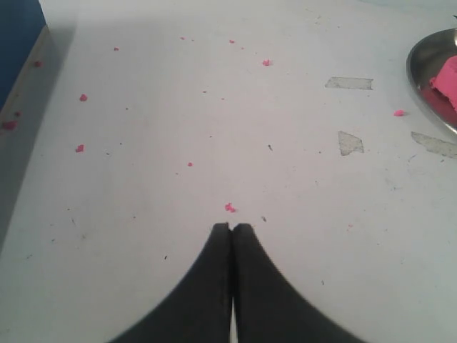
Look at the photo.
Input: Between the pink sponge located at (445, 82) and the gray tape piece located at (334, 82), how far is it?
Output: 99 mm.
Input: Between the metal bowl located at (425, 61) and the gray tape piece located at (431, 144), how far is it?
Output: 120 mm.
